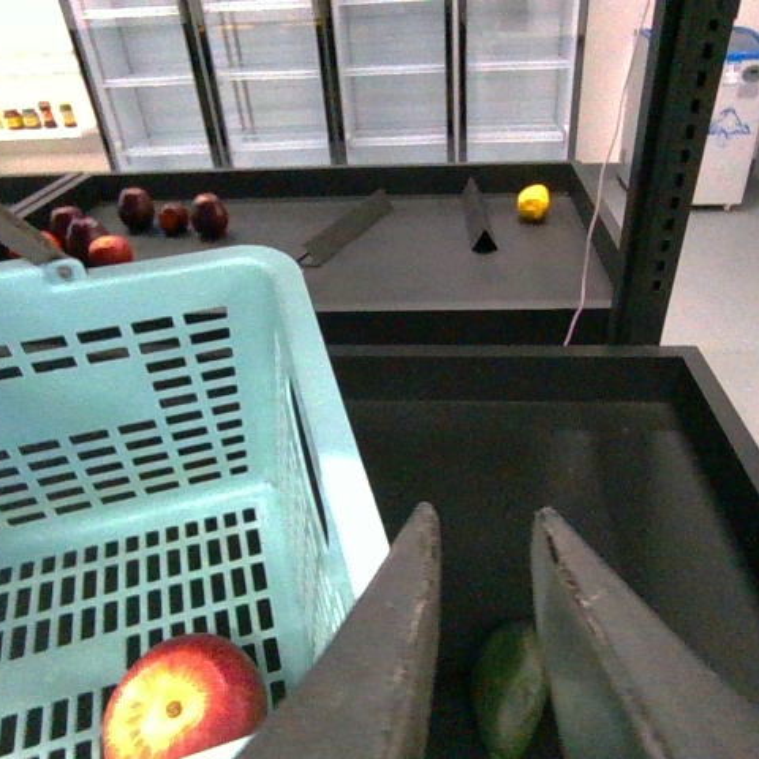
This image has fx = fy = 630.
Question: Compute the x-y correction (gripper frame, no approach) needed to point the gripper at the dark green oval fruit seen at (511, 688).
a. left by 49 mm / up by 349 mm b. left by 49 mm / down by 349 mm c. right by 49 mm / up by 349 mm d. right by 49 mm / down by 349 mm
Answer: d

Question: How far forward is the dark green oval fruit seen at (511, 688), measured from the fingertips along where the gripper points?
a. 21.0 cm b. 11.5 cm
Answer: a

